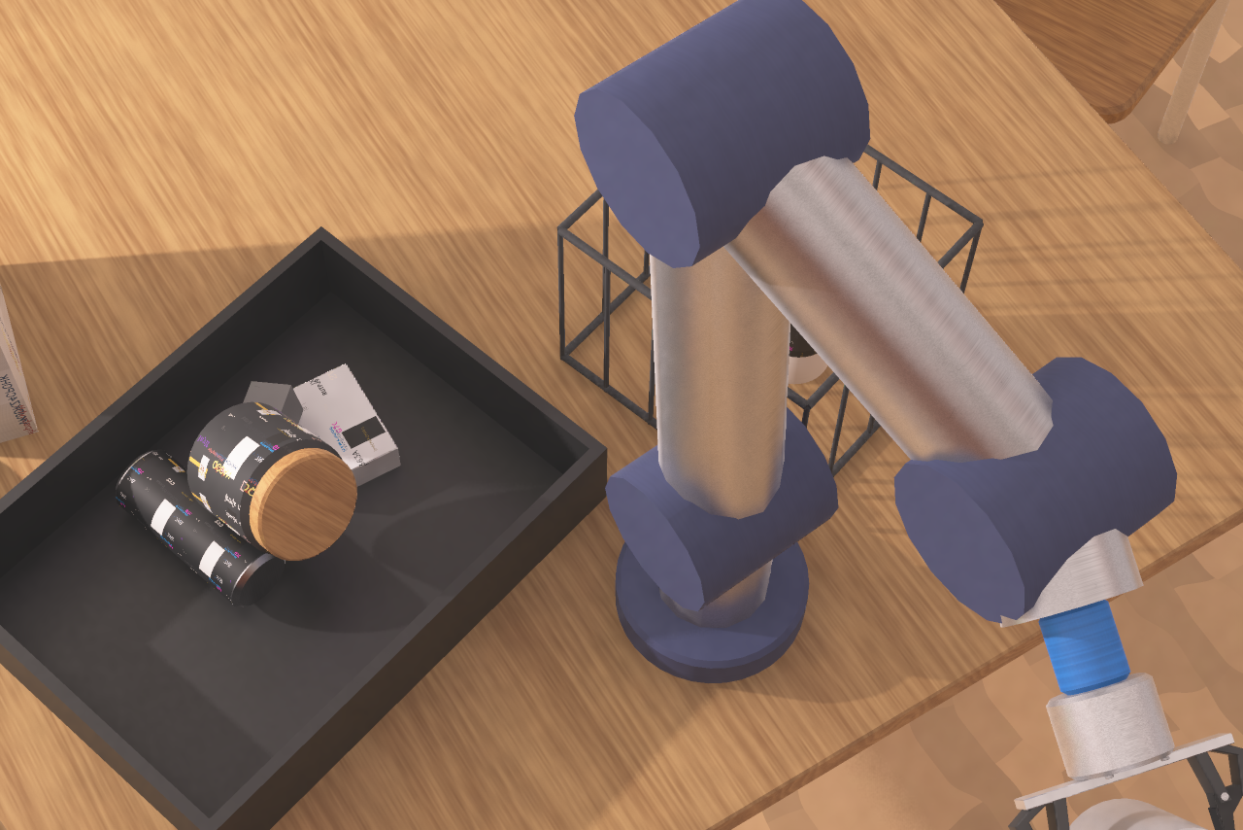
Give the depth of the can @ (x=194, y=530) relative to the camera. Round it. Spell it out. one hundred fifty-six centimetres
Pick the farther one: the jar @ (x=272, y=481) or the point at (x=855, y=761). the point at (x=855, y=761)
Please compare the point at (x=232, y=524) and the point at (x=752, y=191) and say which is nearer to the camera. the point at (x=752, y=191)
